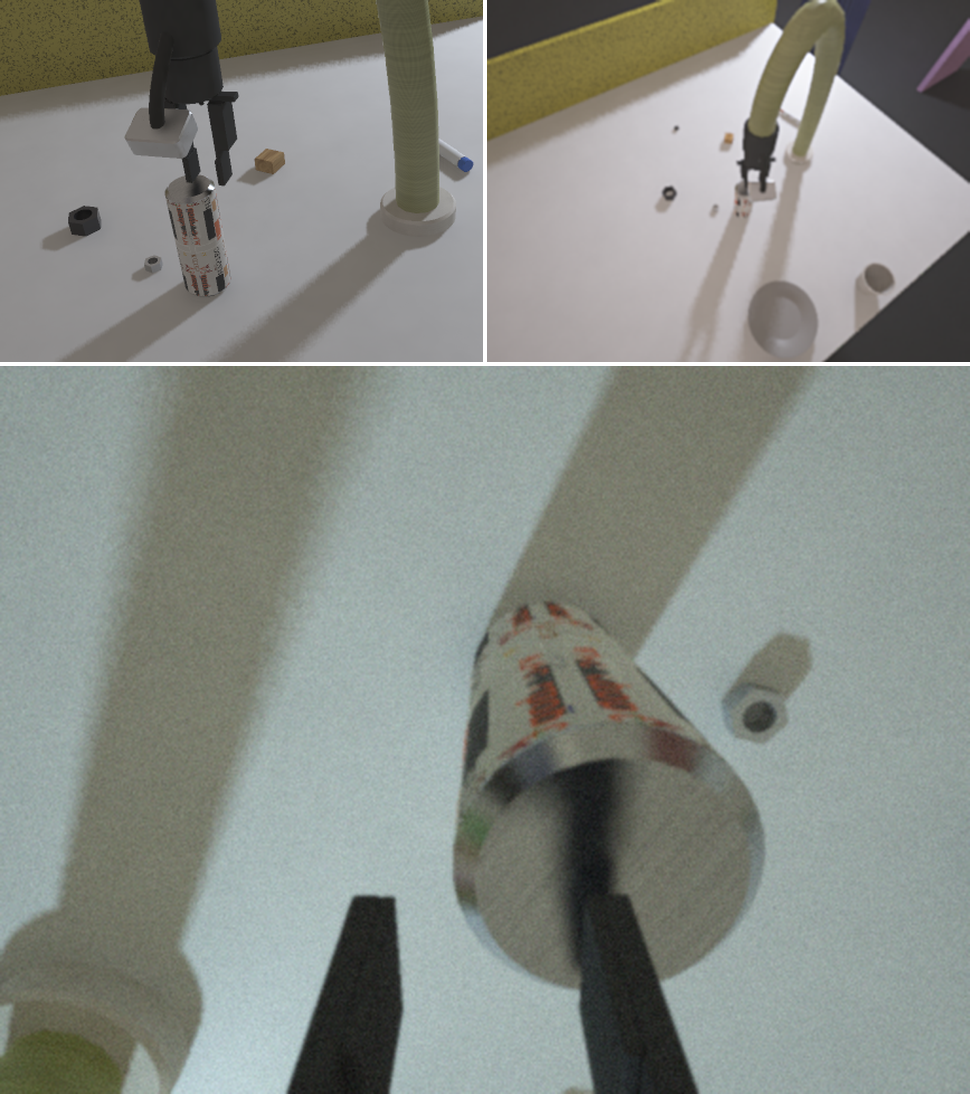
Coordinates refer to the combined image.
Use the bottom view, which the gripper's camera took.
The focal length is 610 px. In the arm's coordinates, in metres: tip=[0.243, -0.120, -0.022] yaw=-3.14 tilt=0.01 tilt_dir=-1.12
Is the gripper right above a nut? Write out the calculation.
Nut: at (764, 723)
Going straight down, the gripper lands at: (490, 935)
Error right in the picture ≈ 0.101 m
Error up in the picture ≈ -0.007 m (measured parallel to the ground, though from here the point appears above the landing spot)
Picture right, in the arm's axes = (cos(yaw), sin(yaw)) = (cos(-3.14), sin(-3.14)) = (-1.000, -0.002)
Picture up, in the arm's axes = (-sin(yaw), cos(yaw)) = (0.002, -1.000)
Move = error right × picture right + error up × picture up = 0.101 × (-1.000, -0.002) + (-0.007) × (0.002, -1.000) = (-0.101, 0.007) m
Goal = tip + move = (0.243, -0.120) + (-0.101, 0.007) = (0.142, -0.113) m
Distance to move = √((-0.101)² + 0.007²) = 0.101 m
Lined up (within 0.02 m)? 0.101 ≥ 0.02, so no
